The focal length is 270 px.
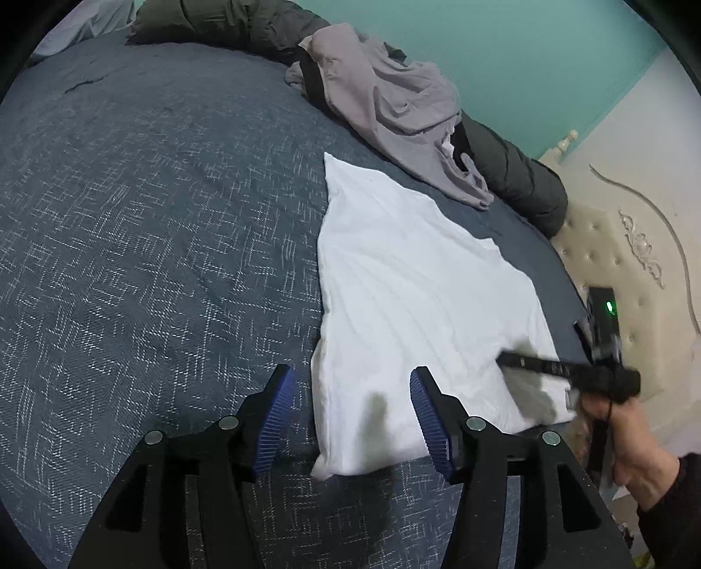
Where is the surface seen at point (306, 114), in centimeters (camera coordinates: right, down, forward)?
(-6.6, -26.4, 31.8)

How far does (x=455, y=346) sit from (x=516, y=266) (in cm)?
38.8

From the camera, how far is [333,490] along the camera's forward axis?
106mm

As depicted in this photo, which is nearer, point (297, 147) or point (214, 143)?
point (214, 143)

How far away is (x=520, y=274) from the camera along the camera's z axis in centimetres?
42.7

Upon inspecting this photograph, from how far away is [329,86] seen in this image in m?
0.317

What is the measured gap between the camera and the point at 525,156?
0.733 meters

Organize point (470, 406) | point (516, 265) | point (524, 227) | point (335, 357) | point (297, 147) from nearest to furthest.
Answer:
point (335, 357)
point (470, 406)
point (297, 147)
point (516, 265)
point (524, 227)

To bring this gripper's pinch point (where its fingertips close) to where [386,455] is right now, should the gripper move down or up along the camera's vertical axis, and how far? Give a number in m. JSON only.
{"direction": "down", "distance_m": 0.049}

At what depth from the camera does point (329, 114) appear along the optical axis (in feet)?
1.173

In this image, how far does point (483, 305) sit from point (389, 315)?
154 mm

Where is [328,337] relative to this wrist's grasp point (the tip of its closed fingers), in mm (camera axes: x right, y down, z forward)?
(-12, -13, 15)

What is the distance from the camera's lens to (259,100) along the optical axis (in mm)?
279

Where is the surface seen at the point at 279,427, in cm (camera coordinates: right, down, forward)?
(-2.4, 4.3, 8.0)

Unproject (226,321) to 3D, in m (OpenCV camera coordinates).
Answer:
(-0.061, 0.012, 0.120)

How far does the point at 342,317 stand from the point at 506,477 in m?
0.125

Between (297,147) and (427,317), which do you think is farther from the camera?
(297,147)

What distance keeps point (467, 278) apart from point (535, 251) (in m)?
0.590

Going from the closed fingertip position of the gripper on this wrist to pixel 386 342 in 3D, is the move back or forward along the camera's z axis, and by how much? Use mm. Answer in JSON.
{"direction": "forward", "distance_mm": 38}

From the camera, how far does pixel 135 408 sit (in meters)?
0.074

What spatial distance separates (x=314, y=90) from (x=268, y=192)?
0.302 metres

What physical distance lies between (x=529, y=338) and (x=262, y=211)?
1.176 feet

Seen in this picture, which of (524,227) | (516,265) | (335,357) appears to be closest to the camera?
(335,357)

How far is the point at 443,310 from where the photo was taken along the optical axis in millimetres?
226

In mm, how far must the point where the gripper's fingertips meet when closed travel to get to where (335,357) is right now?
14

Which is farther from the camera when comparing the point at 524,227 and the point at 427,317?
the point at 524,227

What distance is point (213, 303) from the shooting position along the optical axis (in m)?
0.120
